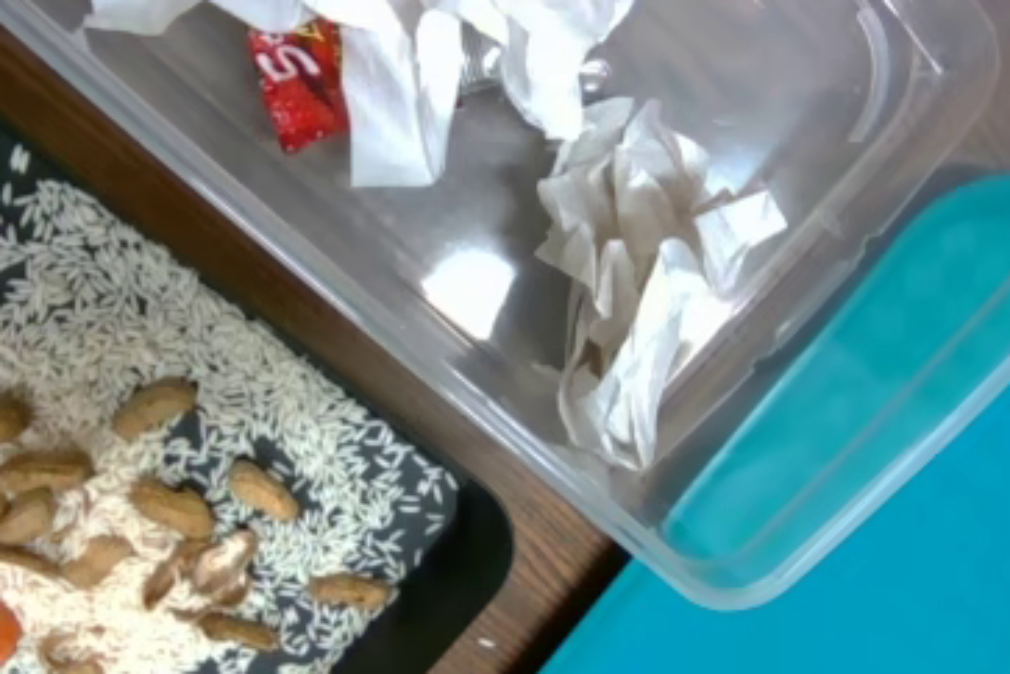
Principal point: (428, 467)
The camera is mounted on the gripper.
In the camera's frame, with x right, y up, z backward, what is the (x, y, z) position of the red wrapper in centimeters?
(-3.2, 10.2, -22.5)

